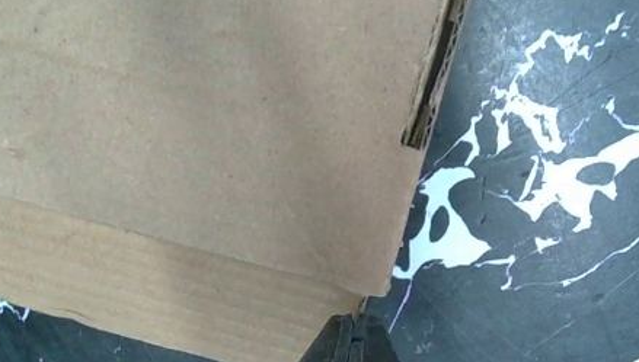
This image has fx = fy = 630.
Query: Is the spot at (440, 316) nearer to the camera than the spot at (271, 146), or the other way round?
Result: The spot at (271, 146).
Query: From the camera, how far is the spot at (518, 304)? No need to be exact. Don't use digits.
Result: One hundred sixty-nine millimetres.
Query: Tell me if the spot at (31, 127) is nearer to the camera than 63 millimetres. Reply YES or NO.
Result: NO.
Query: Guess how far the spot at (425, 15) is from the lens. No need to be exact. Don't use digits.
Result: One hundred eleven millimetres.
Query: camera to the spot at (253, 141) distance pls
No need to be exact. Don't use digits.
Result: One hundred eighteen millimetres.
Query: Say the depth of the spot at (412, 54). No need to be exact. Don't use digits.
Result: One hundred twelve millimetres.
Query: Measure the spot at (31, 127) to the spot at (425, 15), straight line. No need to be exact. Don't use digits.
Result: Seventy-five millimetres.
